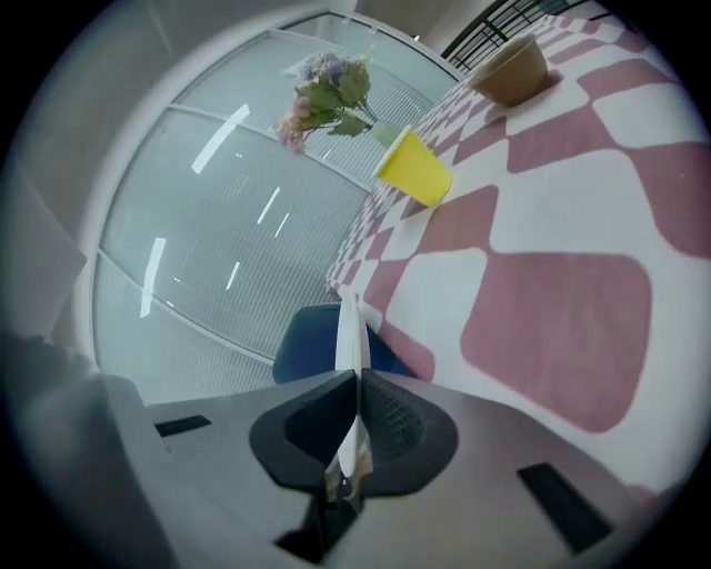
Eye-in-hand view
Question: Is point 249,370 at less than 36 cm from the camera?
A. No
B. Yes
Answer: A.

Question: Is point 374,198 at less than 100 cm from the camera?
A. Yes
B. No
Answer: A.

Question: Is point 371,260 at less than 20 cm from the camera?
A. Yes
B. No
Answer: B.

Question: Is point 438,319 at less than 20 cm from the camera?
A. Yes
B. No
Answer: A.

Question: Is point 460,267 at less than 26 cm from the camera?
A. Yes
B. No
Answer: A.

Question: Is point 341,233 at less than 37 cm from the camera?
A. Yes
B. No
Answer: B.

